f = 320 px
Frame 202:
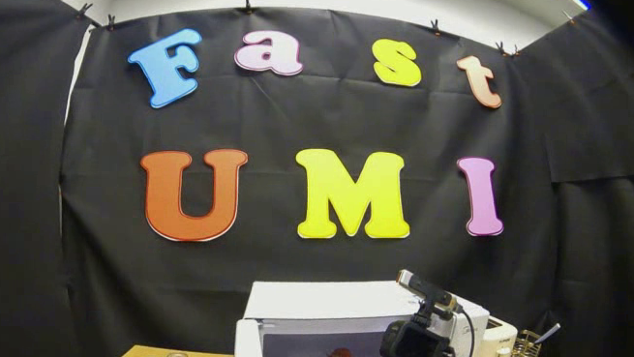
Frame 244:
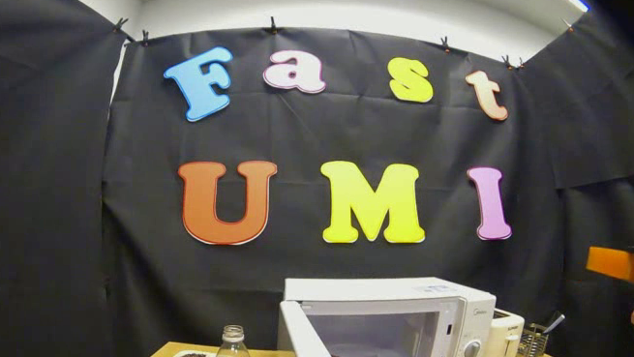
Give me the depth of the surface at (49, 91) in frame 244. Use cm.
63.4 cm
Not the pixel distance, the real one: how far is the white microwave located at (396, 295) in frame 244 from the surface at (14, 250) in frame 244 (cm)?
87.9 cm
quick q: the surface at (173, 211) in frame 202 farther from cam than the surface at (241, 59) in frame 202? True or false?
False
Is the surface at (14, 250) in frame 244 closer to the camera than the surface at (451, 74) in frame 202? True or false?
True
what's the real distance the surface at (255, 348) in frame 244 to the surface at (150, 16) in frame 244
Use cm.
170.9 cm
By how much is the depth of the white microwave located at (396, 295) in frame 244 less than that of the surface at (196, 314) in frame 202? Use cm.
22.1 cm
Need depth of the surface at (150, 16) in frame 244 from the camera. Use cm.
119.4 cm
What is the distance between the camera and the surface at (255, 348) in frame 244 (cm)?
79.7 cm
